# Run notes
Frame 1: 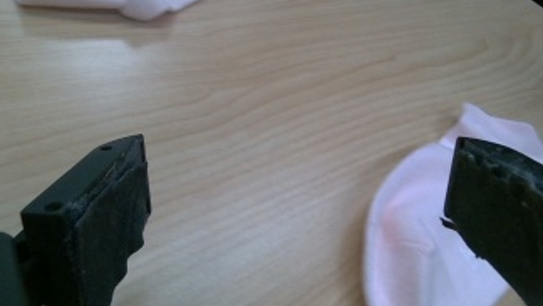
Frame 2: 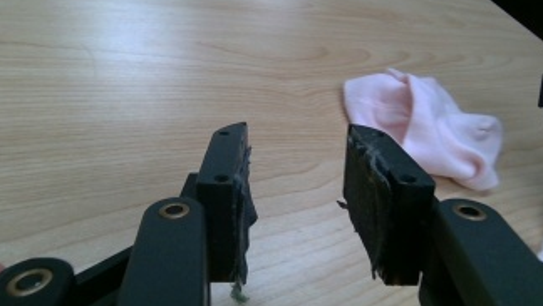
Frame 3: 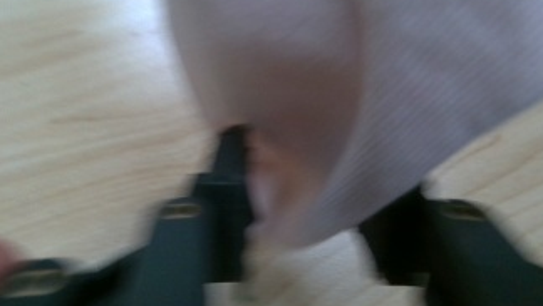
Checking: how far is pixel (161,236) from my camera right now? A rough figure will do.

3 in.

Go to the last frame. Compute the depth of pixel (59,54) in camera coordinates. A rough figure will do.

7 in.

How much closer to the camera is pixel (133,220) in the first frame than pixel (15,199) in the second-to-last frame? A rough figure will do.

1 in.

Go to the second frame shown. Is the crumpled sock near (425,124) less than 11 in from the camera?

Yep.

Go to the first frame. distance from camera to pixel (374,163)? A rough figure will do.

8 in.

